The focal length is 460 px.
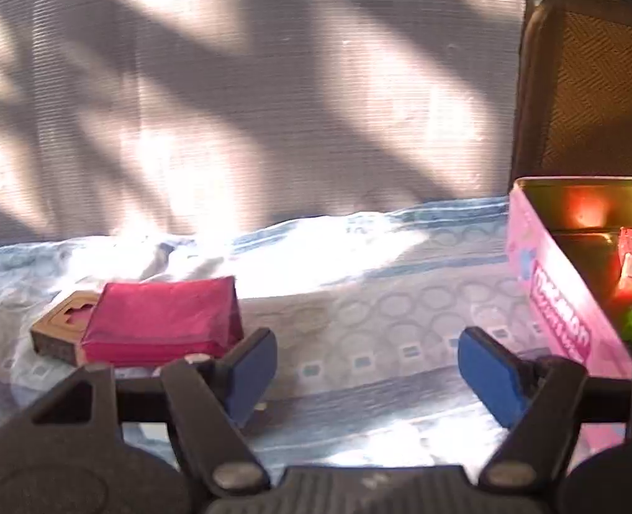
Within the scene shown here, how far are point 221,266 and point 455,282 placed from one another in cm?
20.9

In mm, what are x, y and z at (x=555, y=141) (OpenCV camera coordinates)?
(242, -117, 416)

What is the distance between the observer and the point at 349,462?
231 mm

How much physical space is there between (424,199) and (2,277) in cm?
46.1

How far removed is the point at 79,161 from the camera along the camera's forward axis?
410mm

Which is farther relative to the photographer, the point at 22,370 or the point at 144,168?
the point at 144,168

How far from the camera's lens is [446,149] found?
432mm

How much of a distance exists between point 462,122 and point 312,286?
0.212 m

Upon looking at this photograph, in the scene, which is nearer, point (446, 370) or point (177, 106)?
point (446, 370)

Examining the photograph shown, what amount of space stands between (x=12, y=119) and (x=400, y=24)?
38.9cm

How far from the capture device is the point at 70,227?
44.8 cm

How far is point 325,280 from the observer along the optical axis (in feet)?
1.283

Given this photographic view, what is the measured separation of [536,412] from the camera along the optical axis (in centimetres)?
7.5

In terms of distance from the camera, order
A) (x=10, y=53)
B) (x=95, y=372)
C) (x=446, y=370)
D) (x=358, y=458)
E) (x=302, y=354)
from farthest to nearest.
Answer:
1. (x=10, y=53)
2. (x=302, y=354)
3. (x=446, y=370)
4. (x=358, y=458)
5. (x=95, y=372)

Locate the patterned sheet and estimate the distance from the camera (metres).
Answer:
(364,319), 0.343 metres

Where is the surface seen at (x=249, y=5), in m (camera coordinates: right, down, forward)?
(-0.062, -0.212, 0.352)

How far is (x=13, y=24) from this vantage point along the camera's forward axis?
1.086 ft

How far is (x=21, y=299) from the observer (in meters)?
0.373
